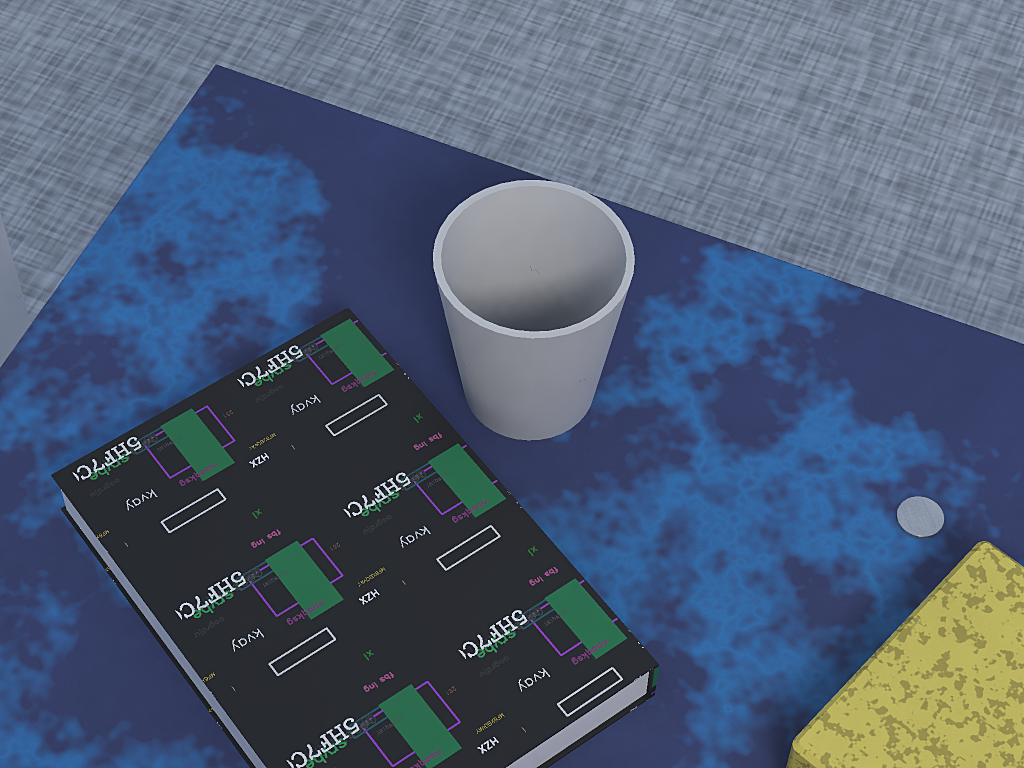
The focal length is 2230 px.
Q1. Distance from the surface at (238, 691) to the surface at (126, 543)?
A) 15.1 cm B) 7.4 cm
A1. B

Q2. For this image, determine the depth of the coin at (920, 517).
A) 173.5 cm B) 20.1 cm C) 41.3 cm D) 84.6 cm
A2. D

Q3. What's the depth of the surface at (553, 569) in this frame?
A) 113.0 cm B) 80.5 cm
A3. B

